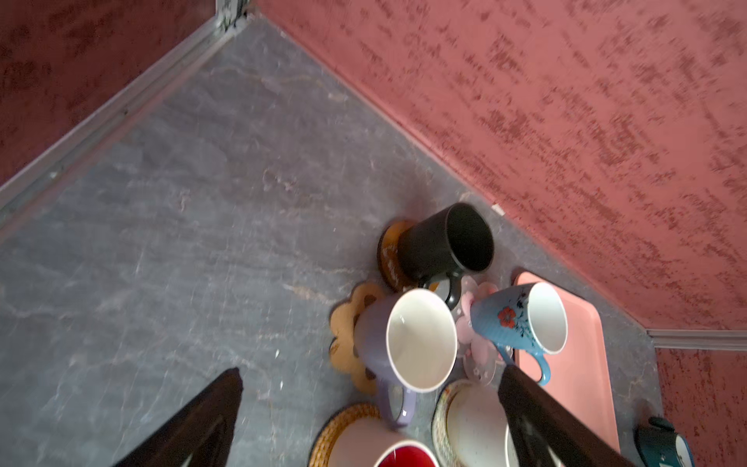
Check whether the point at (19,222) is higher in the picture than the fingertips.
yes
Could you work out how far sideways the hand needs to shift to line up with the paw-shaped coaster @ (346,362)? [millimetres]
left by 26
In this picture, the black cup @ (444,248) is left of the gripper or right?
right
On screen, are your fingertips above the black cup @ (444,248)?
no
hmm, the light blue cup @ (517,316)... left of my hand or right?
right
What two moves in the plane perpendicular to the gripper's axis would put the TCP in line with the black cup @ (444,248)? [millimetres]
right by 84, then down by 57
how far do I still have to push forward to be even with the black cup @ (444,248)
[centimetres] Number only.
18.7
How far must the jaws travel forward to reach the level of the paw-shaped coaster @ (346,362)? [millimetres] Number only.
147
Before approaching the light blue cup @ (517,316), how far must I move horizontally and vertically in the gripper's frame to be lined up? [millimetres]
right by 186, then down by 148
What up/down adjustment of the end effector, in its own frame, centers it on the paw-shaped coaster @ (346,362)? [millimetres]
down by 174
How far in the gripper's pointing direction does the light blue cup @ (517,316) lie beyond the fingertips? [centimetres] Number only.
18.5
